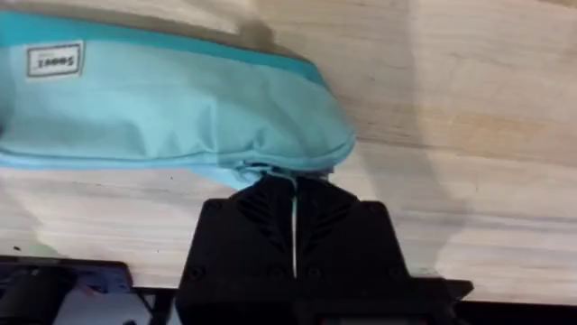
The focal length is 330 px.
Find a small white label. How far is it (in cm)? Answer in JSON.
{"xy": [55, 59], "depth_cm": 19.0}
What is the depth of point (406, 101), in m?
0.265
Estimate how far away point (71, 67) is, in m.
0.200
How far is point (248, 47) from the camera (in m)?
0.228
